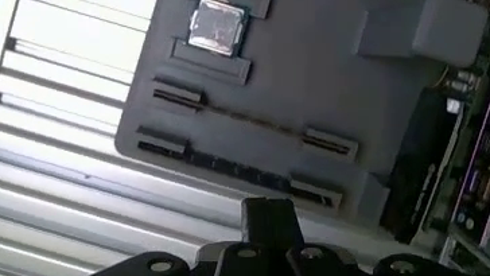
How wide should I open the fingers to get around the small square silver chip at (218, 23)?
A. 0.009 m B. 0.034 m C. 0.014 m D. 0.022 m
B
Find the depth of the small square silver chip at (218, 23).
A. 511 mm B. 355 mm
B
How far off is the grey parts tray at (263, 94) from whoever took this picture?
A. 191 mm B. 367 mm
B
